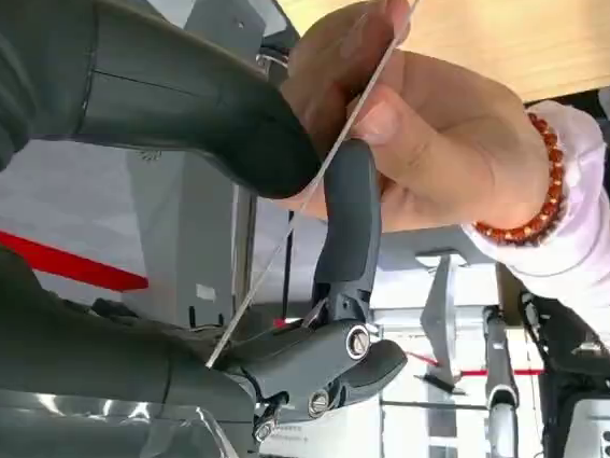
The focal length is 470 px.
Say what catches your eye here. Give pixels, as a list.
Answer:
- card [352, 116]

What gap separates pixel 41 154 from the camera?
7.403 feet

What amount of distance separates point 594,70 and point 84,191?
106.30 inches

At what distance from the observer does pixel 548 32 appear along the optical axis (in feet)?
1.335

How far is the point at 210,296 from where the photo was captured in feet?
3.384

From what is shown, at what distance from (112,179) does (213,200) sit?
1611 mm

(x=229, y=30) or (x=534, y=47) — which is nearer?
(x=534, y=47)

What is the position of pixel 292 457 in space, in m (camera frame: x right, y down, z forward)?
(-0.135, 2.407, 4.835)

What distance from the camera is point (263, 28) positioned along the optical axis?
1.347 m

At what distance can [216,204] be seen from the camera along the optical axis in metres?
1.109

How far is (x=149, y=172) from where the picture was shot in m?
1.091

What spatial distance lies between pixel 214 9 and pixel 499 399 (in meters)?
1.476

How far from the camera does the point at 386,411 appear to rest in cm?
559.2

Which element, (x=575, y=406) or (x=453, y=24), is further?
(x=575, y=406)

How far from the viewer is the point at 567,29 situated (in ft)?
1.321

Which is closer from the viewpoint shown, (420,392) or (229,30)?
(229,30)

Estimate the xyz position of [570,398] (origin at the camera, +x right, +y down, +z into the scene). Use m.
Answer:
(0.832, 0.529, 1.425)

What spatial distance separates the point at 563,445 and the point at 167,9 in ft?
5.735
